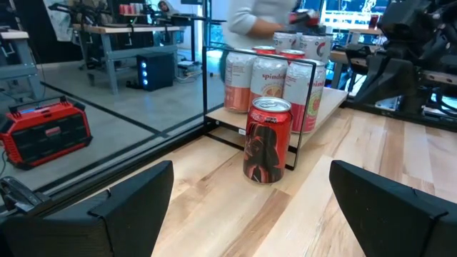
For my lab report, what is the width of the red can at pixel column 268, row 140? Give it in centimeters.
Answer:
6.0 centimeters
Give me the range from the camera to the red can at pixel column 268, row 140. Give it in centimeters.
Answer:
31.3 centimeters
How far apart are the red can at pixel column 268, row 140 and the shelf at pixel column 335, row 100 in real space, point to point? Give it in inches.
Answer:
14.7 inches
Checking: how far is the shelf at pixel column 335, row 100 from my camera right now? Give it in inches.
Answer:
23.6 inches
